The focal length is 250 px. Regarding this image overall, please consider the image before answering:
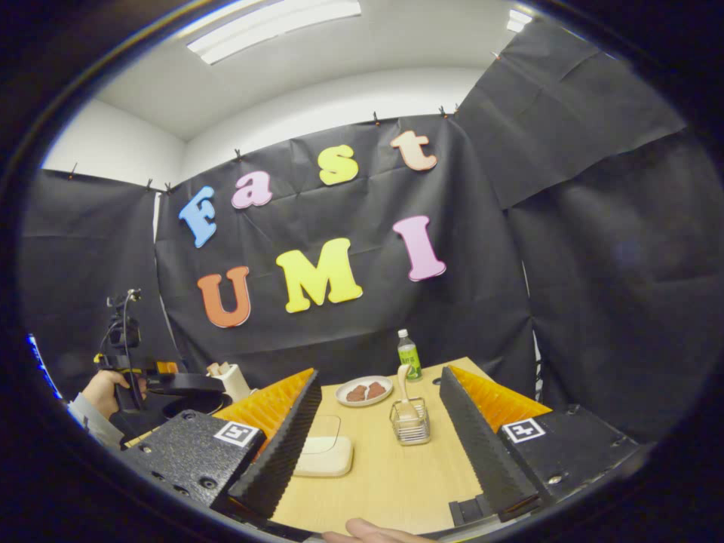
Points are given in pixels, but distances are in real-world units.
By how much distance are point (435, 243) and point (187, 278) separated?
124.8cm

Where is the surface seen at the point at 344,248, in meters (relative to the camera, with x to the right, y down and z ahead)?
(-0.080, -0.117, 1.083)

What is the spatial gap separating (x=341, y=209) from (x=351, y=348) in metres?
0.72

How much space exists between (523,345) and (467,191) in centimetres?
88.0

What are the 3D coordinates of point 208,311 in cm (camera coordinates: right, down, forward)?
(-76.3, 22.1, 101.5)

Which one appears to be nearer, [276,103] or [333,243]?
[333,243]

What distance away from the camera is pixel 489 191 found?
0.99 metres

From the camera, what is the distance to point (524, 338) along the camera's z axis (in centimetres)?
91.5

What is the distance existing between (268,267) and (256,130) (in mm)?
1343

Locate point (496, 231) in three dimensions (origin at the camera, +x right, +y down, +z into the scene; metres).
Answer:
(0.612, -0.213, 0.973)

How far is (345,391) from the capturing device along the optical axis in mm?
768

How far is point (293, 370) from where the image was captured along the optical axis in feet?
3.29

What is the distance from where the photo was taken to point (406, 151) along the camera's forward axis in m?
1.11

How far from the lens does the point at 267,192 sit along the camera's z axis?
113.9 cm

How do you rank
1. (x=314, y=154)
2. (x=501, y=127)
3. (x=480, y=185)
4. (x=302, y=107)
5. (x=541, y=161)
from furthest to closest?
(x=302, y=107) → (x=314, y=154) → (x=480, y=185) → (x=501, y=127) → (x=541, y=161)

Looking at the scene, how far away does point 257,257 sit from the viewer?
1087 millimetres

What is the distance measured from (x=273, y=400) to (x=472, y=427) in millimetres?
101

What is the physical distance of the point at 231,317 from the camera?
1.03 m

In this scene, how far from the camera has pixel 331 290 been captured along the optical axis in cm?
106.3

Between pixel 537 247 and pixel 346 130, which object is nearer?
pixel 537 247

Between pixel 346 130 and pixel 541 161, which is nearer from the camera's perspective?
pixel 541 161

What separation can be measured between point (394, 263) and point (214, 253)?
898mm

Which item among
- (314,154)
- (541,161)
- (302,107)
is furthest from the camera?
(302,107)
